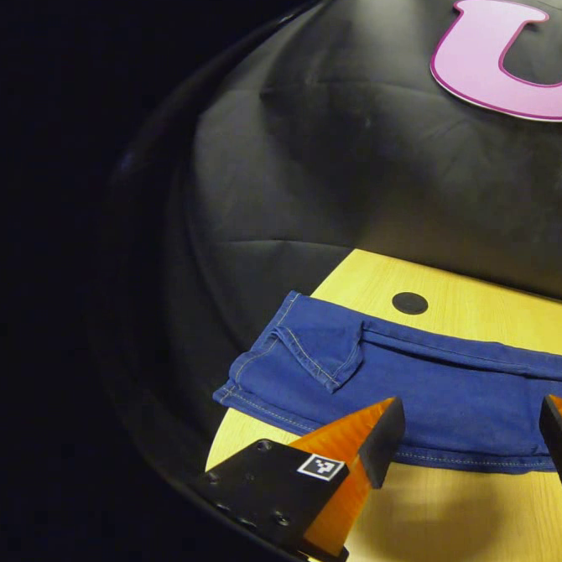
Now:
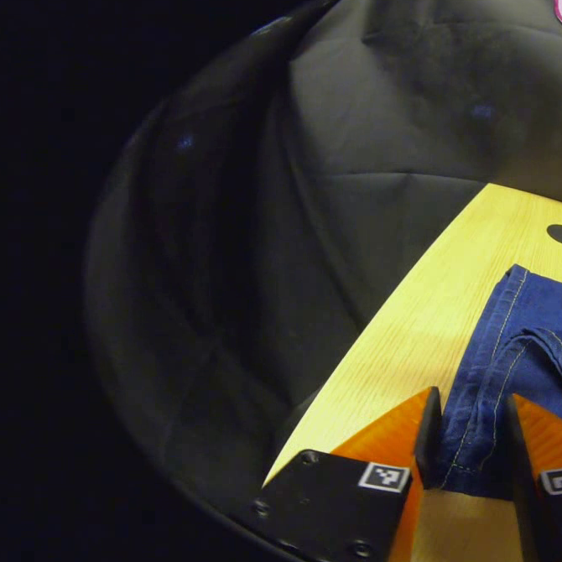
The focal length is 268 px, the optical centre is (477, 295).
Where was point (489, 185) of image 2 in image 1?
[354, 251]
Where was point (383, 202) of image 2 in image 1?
[264, 267]
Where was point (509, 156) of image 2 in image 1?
[369, 223]
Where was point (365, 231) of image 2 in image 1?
[251, 293]
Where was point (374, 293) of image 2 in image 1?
hidden
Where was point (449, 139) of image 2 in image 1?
[316, 207]
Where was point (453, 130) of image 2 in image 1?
[320, 199]
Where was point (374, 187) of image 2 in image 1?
[256, 252]
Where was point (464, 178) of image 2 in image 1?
[333, 244]
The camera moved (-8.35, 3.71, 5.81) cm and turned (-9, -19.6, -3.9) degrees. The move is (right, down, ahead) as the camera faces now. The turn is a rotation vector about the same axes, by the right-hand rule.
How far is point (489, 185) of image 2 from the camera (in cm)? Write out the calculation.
Match in image 1: (354, 251)
Lens distortion: too large to triangulate
Estimated depth ≈ 43.2 cm
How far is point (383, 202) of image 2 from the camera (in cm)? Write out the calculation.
Match in image 1: (264, 267)
Lens distortion: too large to triangulate
Estimated depth ≈ 46.3 cm
